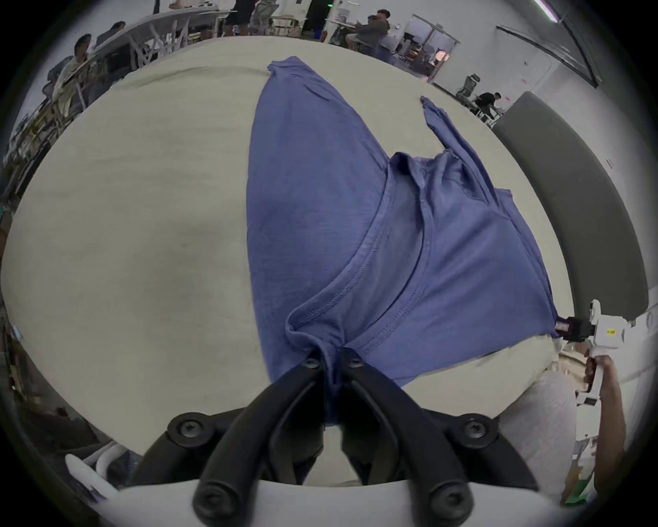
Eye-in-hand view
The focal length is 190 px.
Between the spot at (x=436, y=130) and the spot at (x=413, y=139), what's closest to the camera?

spot at (x=413, y=139)

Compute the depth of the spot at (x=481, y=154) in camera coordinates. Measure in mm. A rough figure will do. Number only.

382

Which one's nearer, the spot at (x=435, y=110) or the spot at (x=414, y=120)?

spot at (x=414, y=120)

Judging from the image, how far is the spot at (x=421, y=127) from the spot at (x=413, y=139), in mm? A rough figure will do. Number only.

84

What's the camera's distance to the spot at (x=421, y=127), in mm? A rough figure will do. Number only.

297

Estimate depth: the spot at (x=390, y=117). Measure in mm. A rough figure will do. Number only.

270

